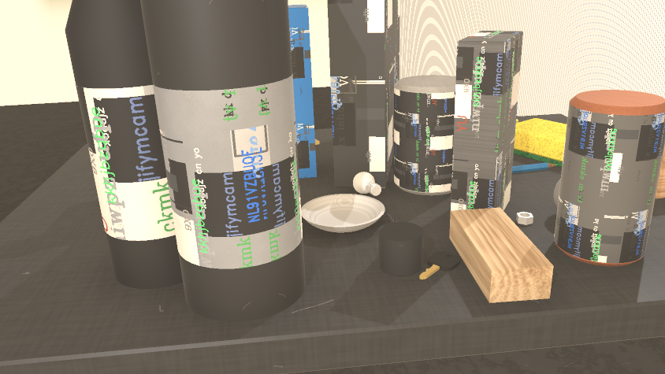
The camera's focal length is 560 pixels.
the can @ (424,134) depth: 546 mm
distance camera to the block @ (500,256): 394 mm
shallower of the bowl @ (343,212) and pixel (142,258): pixel (142,258)
